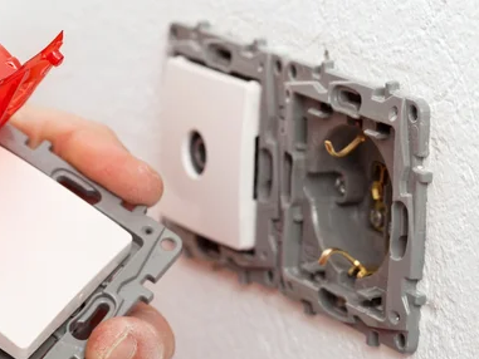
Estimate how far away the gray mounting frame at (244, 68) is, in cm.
54.9
